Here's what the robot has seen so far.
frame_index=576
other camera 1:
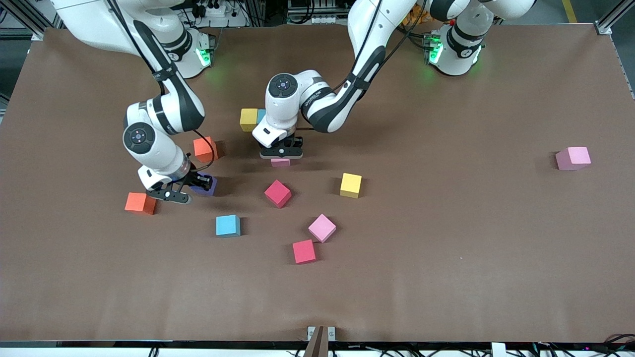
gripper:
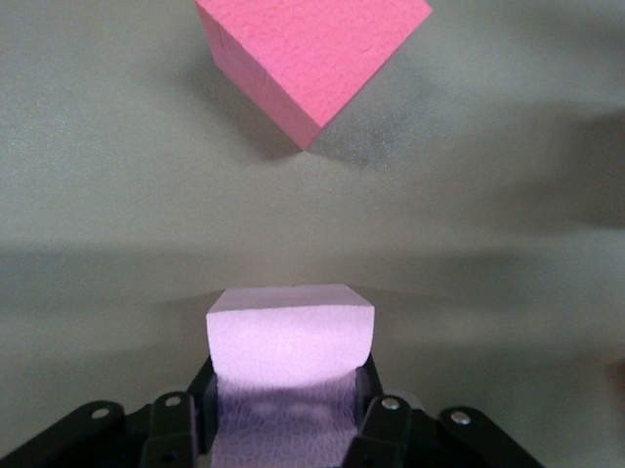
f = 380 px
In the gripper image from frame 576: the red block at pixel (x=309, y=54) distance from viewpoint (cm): 13
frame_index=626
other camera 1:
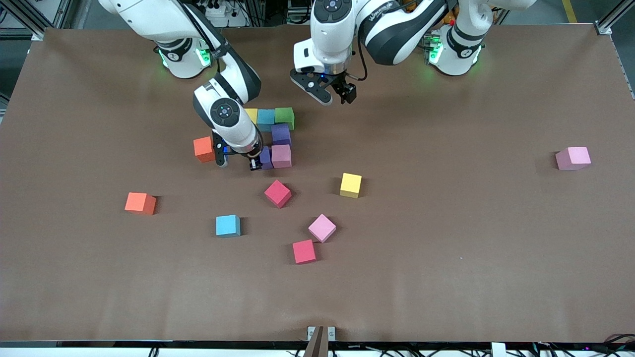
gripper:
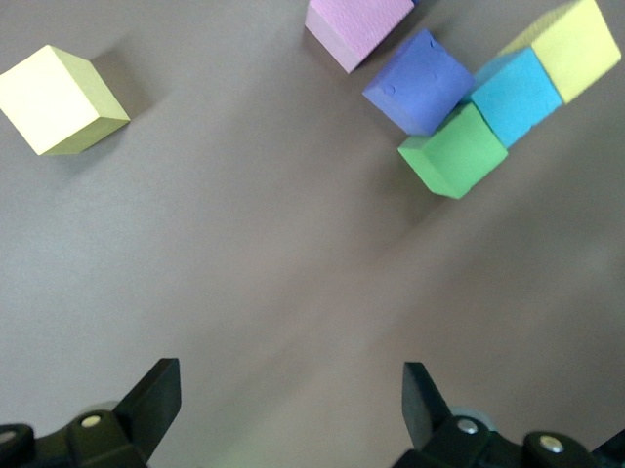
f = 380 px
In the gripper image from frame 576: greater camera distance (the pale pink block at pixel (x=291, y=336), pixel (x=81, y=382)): pixel (x=81, y=382)
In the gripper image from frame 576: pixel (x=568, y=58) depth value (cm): 21
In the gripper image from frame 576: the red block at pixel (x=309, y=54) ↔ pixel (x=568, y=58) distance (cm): 17
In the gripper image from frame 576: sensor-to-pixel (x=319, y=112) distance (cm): 13
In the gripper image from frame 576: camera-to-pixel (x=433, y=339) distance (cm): 21
